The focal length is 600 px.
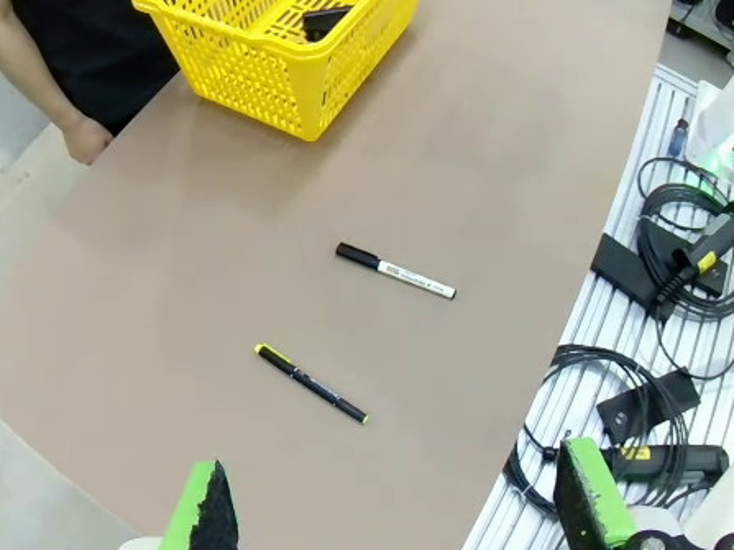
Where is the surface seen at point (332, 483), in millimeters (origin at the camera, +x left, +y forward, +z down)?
(32, 542, 198)

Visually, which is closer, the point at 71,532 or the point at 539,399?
the point at 539,399

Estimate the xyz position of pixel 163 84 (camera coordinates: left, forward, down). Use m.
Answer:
(0.335, 0.912, -0.316)

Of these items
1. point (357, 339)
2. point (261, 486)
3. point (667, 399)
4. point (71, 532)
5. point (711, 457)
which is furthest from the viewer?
point (71, 532)

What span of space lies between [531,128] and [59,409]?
65.8 centimetres

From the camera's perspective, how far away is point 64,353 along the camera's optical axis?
589 mm

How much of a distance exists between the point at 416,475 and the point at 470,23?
643 millimetres

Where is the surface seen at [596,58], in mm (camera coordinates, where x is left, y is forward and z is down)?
(-348, 814, -327)

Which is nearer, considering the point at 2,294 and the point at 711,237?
the point at 2,294

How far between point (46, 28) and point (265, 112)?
0.400 metres

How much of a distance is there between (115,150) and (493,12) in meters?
0.590

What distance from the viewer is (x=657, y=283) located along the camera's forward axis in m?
0.796

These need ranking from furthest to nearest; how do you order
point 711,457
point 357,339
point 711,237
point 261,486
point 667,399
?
point 711,237, point 667,399, point 711,457, point 357,339, point 261,486

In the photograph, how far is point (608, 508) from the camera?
0.356 ft

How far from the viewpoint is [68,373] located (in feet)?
1.902

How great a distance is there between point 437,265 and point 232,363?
24.4cm

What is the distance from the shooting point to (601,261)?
0.811m

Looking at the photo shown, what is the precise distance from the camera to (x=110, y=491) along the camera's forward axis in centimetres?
52.7

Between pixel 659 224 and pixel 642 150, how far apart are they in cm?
15.1

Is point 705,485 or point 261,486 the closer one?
point 261,486

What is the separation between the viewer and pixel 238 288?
0.628 metres

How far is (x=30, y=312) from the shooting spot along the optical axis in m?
0.607

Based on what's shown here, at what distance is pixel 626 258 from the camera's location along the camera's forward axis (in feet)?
2.674
